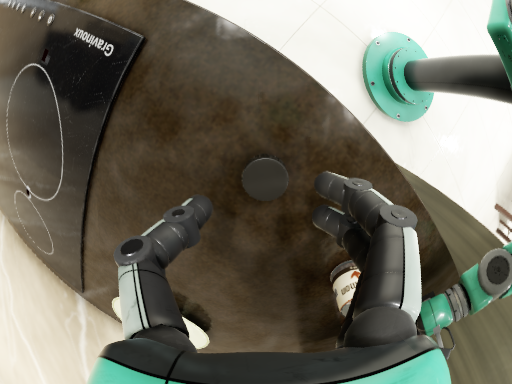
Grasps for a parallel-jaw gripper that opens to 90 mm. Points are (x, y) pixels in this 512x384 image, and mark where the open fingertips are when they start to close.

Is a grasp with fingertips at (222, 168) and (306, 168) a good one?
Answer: Yes

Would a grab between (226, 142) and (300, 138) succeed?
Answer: No

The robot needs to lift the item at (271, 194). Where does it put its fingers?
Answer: [[229, 176], [299, 174]]

